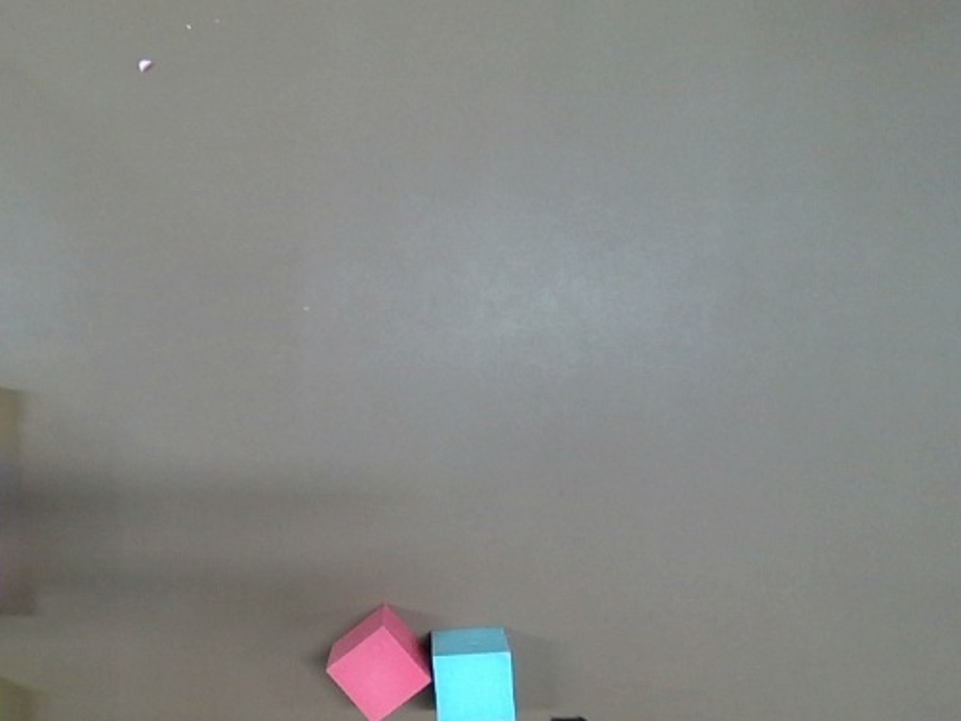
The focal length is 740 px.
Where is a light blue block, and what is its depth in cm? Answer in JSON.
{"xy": [470, 659], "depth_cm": 57.5}
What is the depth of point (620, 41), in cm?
57.0
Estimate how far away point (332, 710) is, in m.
0.64
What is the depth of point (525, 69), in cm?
57.5
